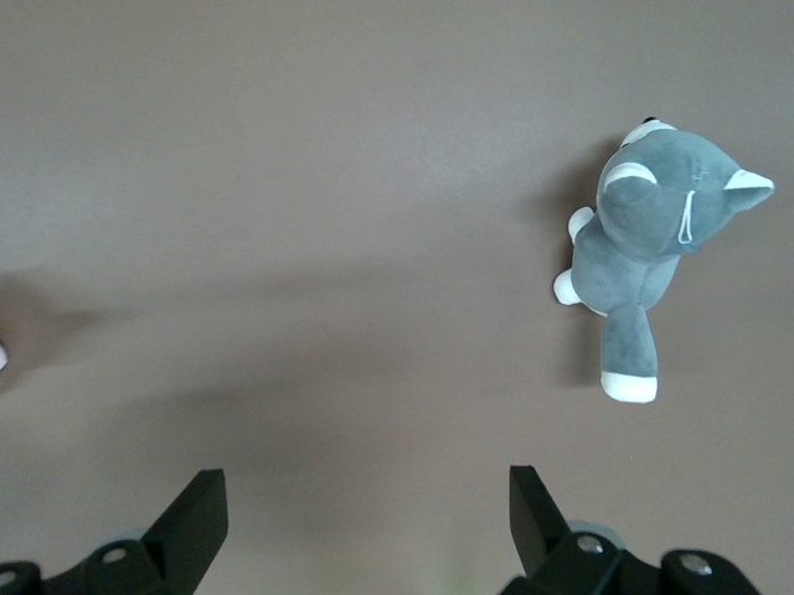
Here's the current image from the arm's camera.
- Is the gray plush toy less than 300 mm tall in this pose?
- yes
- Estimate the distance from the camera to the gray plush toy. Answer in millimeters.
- Depth: 397 mm.
